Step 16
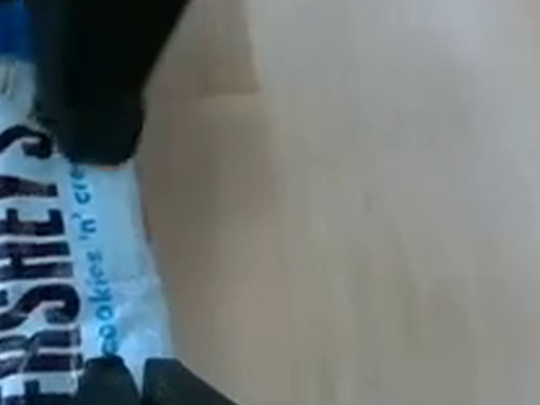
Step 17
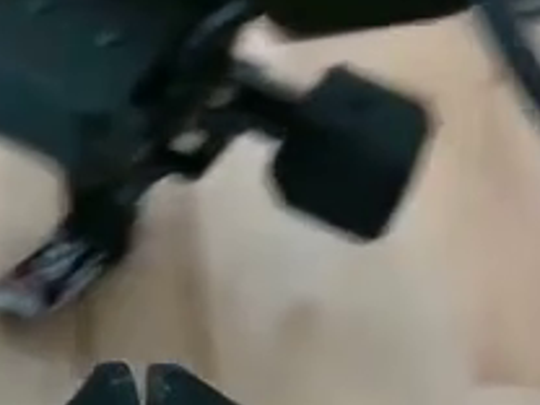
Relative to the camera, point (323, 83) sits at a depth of 28 centimeters.
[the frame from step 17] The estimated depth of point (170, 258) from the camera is 33 centimeters.
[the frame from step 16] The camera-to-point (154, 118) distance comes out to 14 centimeters.
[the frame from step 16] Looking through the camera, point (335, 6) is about 15 centimeters away.
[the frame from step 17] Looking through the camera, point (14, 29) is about 21 centimeters away.
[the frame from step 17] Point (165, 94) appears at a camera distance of 21 centimeters.
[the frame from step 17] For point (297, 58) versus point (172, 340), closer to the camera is point (172, 340).
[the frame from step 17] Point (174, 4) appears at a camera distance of 22 centimeters.
